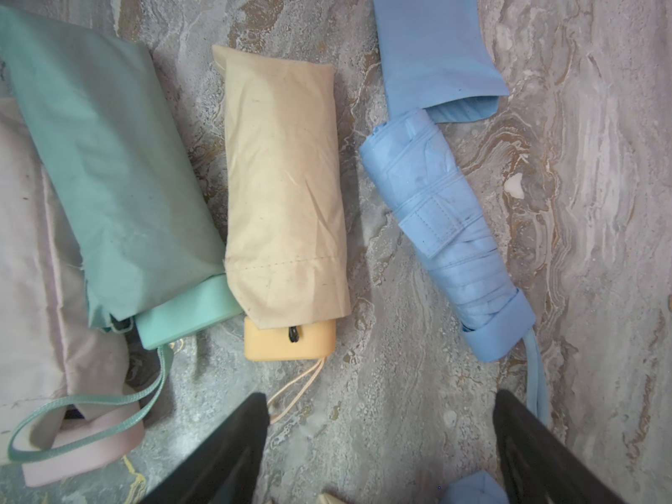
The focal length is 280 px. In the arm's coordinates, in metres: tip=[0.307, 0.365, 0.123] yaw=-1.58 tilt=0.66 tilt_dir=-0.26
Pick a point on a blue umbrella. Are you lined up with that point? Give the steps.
Blue umbrella: at (407, 158)
Spot straight below the gripper: (347, 352)
Error right in the image ≈ 0.030 m
Error up in the image ≈ 0.116 m
Image right, in the arm's axes = (cos(yaw), sin(yaw)) = (cos(-1.58), sin(-1.58)) = (-0.009, -1.000)
Image up, in the arm's axes = (-sin(yaw), cos(yaw)) = (1.000, -0.009)
Move = error right × image right + error up × image up = 0.030 × (-0.009, -1.000) + 0.116 × (1.000, -0.009) = (0.116, -0.031) m
Target = tip + move = (0.307, 0.365) + (0.116, -0.031) = (0.423, 0.334) m
Length of the move = √(0.116² + (-0.031)²) = 0.120 m
Lined up (within 0.02 m)? 0.120 ≥ 0.02, so no
